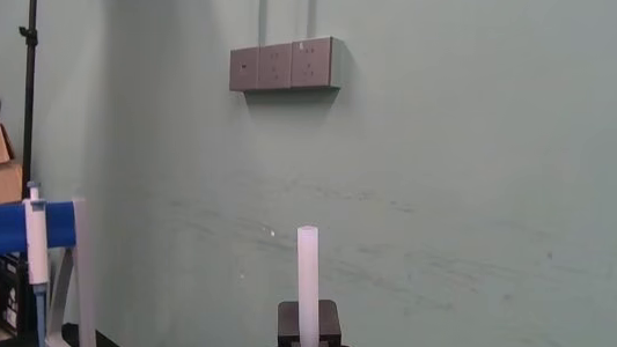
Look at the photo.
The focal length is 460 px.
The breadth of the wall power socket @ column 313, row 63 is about 85 mm.
